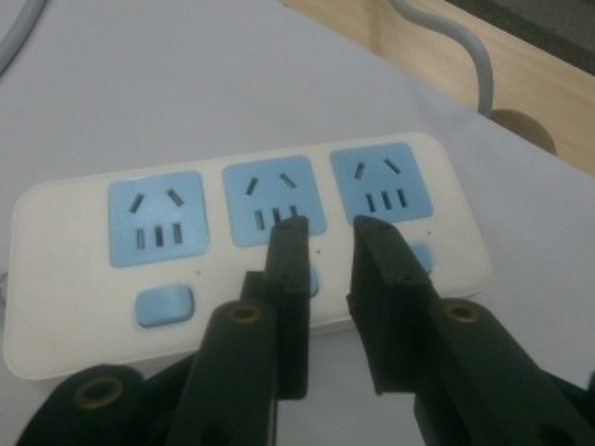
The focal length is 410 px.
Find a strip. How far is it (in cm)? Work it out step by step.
Pixel: (212, 251)
Edges: (8, 288), (465, 202)
Size in pixels = √((465 - 8)² + (288 - 202)²) = 465 px
True size ≈ 16.3 cm
Depth = focal length · true size / size in pixels = 410 · 16.3 / 465 = 14.4 cm
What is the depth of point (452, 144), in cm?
20.3
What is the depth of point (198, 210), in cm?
14.5
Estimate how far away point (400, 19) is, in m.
0.268
